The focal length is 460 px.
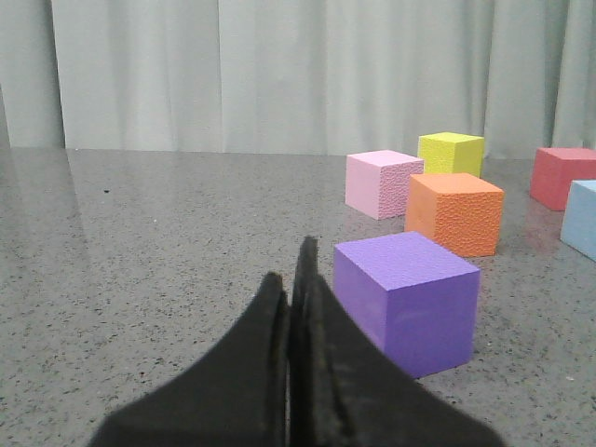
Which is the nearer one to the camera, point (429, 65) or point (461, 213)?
point (461, 213)

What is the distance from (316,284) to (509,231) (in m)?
0.408

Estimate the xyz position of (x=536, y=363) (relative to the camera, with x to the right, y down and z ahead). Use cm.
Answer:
(13.7, 9.3, 26.6)

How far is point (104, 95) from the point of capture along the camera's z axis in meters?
0.801

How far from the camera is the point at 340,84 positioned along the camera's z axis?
2.484 ft

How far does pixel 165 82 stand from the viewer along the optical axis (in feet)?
2.563

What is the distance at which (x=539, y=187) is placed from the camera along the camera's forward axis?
1.793 ft

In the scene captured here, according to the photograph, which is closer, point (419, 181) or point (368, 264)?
point (368, 264)

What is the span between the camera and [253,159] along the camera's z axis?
76.4 cm

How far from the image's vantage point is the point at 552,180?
519mm

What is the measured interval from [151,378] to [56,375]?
5.3 centimetres

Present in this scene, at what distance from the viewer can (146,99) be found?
2.608ft

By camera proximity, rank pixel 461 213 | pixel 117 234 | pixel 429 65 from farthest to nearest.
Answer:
pixel 429 65
pixel 117 234
pixel 461 213

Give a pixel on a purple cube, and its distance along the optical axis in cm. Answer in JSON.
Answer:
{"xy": [406, 299], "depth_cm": 23.3}

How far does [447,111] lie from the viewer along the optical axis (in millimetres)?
755

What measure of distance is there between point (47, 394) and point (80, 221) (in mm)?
275

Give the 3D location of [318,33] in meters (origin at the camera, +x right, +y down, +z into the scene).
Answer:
(0.031, -0.270, 0.735)

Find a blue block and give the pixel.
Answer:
(583, 215)

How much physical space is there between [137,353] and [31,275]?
0.156 metres
